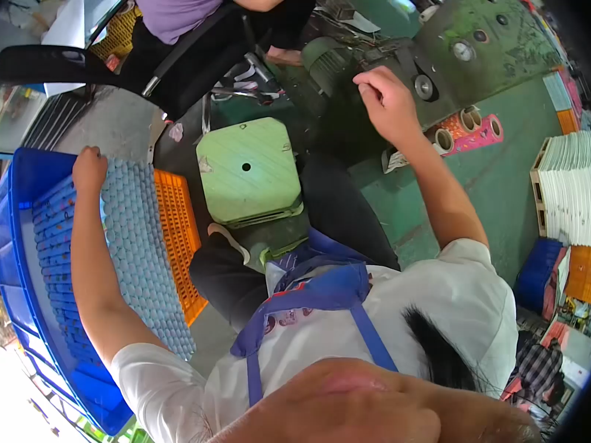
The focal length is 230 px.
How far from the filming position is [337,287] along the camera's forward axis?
0.29 m

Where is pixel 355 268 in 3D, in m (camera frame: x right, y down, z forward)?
(0.089, 0.068, 0.320)

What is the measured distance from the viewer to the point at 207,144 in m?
0.61

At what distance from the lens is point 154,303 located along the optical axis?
1.617ft

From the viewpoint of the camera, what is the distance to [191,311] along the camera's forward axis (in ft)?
2.70

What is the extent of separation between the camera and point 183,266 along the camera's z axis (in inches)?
32.89

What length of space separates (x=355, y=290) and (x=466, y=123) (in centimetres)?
91.8

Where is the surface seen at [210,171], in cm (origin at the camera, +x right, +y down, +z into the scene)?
(-24.6, -14.6, 62.0)

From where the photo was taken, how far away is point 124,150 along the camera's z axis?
1.03 metres

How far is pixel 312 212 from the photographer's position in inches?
23.82

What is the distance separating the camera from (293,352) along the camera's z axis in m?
0.23

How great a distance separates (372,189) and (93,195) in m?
1.27

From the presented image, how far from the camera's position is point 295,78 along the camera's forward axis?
3.040 ft

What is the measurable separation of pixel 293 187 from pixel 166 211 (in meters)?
0.54

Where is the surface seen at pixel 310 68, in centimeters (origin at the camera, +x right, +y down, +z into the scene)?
(8.2, -66.1, 82.0)

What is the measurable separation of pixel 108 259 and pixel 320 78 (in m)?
0.97
